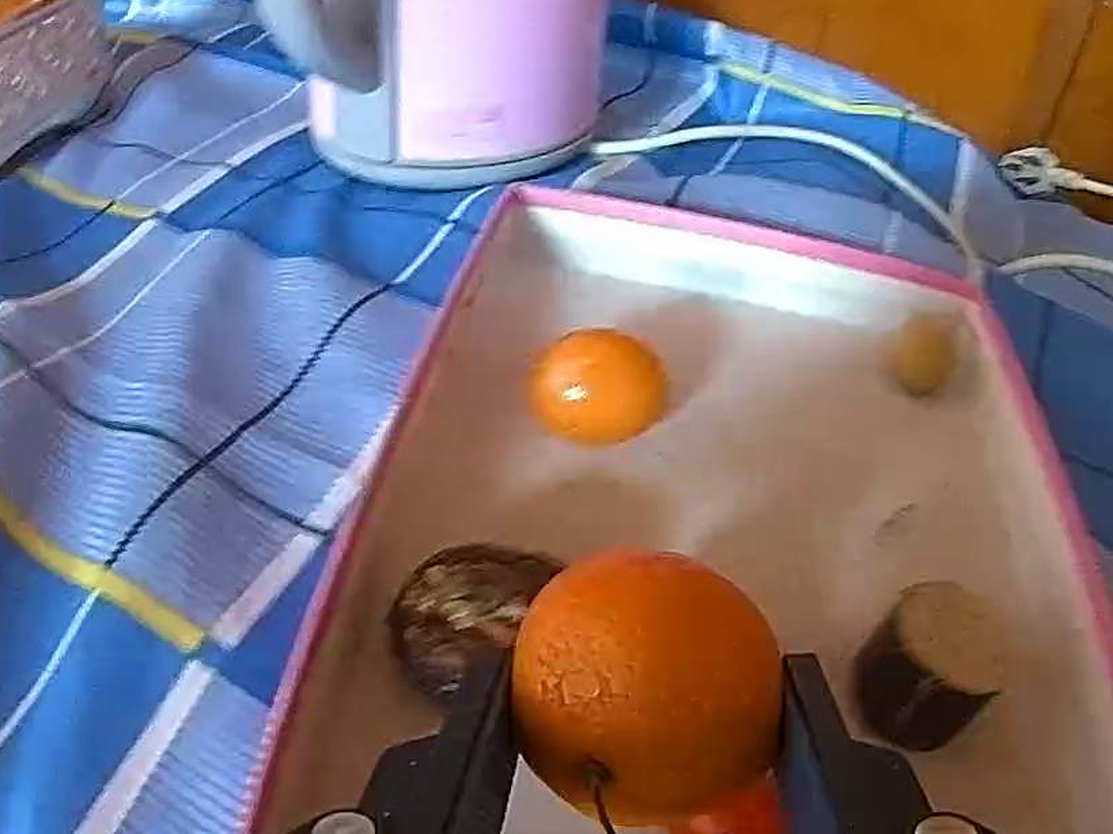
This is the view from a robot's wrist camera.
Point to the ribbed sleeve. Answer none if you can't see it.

none

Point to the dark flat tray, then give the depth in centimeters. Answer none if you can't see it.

none

Does this frame include the little yellowish round fruit? Yes or no?

Yes

How far is the small mandarin @ [598, 387] from where the picture was taken? Answer none if you can't see it.

22.8 centimetres

